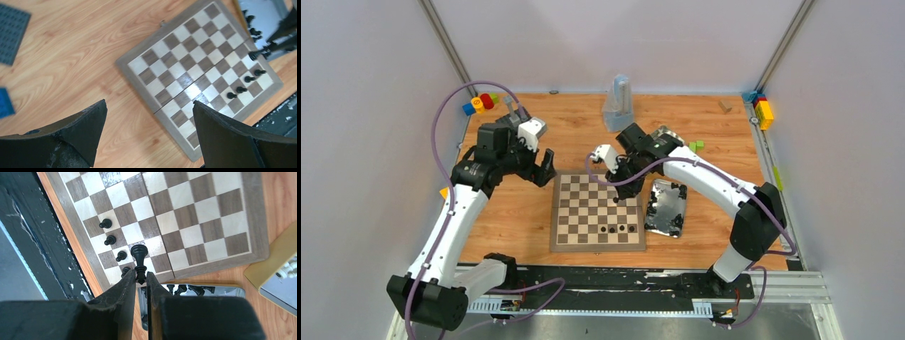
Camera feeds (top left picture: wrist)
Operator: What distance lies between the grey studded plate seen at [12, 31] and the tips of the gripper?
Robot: 38.0 centimetres
